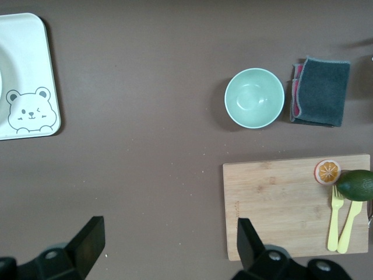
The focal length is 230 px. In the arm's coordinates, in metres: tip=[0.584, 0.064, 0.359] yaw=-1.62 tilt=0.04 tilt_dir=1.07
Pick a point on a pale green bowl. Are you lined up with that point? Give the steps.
Pale green bowl: at (255, 98)
Spot straight below the gripper: (188, 151)
Offset right in the picture ≈ 0.148 m
Offset up in the picture ≈ 0.117 m
Picture right, in the arm's axes = (cos(yaw), sin(yaw)) = (cos(-1.62), sin(-1.62)) = (-0.049, -0.999)
Picture up, in the arm's axes = (-sin(yaw), cos(yaw)) = (0.999, -0.049)
Move = offset right × picture right + offset up × picture up = 0.148 × (-0.049, -0.999) + 0.117 × (0.999, -0.049) = (0.110, -0.154) m
Target = tip + move = (0.584, 0.064) + (0.110, -0.154) = (0.694, -0.090) m
Length of the move = √(0.110² + (-0.154)²) = 0.189 m
Lined up (within 0.02 m)? 0.189 ≥ 0.02, so no
